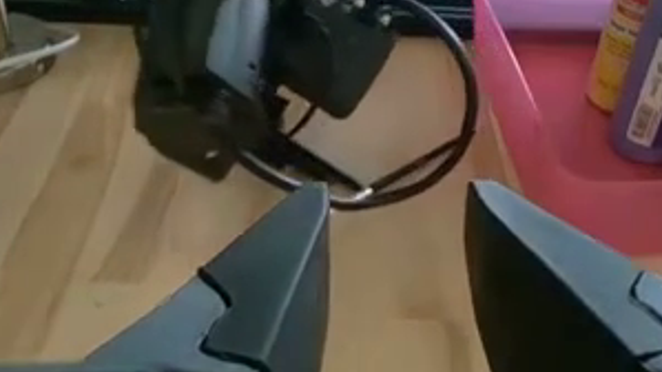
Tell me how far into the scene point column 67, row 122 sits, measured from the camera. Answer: around 20.4 inches
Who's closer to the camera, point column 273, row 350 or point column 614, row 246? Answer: point column 273, row 350
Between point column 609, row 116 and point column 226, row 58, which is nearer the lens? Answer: point column 226, row 58
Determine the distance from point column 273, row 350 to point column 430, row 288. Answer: around 14.3 inches
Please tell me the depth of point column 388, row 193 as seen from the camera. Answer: around 18.5 inches
